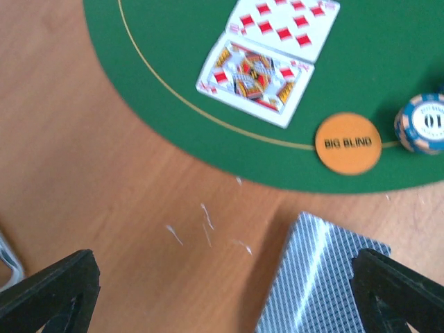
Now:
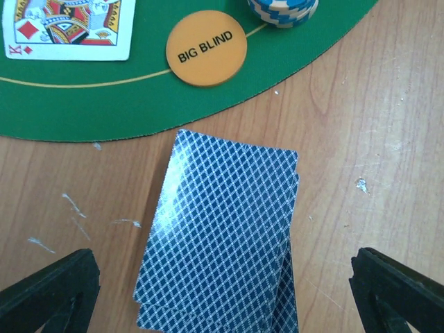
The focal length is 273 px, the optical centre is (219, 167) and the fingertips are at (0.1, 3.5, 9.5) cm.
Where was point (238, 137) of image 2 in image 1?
[346, 218]
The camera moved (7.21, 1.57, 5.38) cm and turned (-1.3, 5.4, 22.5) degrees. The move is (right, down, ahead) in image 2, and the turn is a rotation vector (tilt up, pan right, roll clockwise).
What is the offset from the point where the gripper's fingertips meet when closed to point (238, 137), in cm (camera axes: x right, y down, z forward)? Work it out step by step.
Match in image 1: (346, 218)
Lens distortion: small
Without the rotation = (346, 218) rotated by (1.3, -5.4, -22.5) degrees = (324, 165)
Parallax in x = 324 − 238 = 86 px
Pixels from centre = 324 − 219 = 105 px
Depth = (focal length × move right − pixels from centre × move ahead) ÷ parallax = (273 × 7.21 − 105 × 5.38) ÷ 86 = (1968.33 − 564.9) ÷ 86 = 1403.43 ÷ 86 = 16.3 cm
Right of the camera = (x − centre x) × depth ÷ focal length = (238 − 219) × 16.3 ÷ 273 = 1.1 cm
Down from the camera = (y − centre y) × depth ÷ focal length = (137 − 167) × 16.3 ÷ 273 = -1.8 cm
From the fingertips = (right, down, depth) − fingertips = (1.1, -1.8, 16.3) − (0.1, 3.5, 9.5) = (1.0, -5.3, 6.8) cm
If I closed now, would that point be between the fingertips? no
